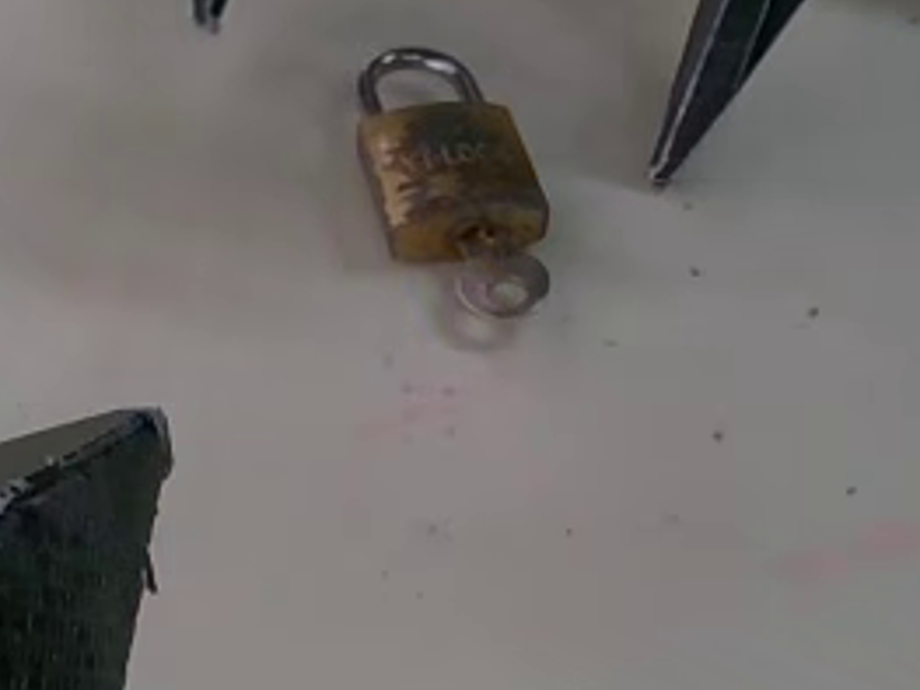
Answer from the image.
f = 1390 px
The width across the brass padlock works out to 2.3 cm.
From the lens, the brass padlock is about 19.3 cm away.
